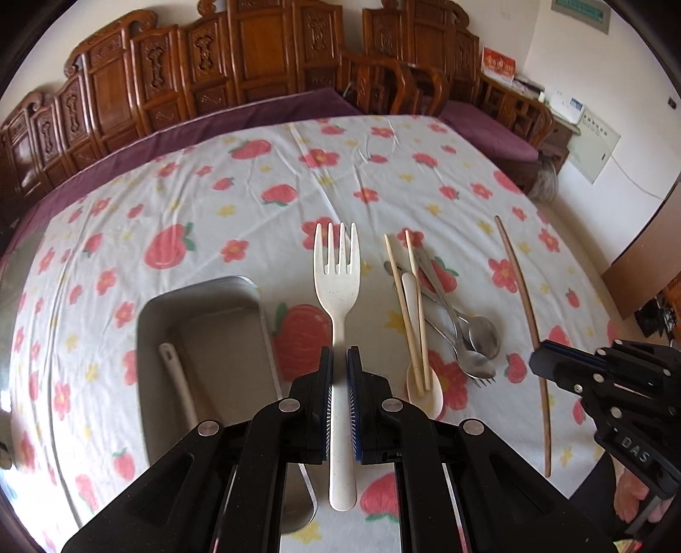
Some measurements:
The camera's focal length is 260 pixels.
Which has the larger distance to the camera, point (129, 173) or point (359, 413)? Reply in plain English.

Between point (359, 413) and point (129, 173), the one that lies farther from the camera is point (129, 173).

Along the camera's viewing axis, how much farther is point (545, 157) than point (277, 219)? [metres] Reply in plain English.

Behind point (277, 219), at a greater camera distance, sits point (545, 157), by 0.728m.

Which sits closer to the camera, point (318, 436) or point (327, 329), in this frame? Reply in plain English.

Out of point (318, 436) and point (327, 329), closest to the camera is point (318, 436).

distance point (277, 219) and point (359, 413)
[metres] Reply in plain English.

The distance from point (277, 219) to point (359, 413) is 0.290m.

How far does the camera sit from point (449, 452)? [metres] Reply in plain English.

The distance from the camera to point (449, 452) is 0.063m.

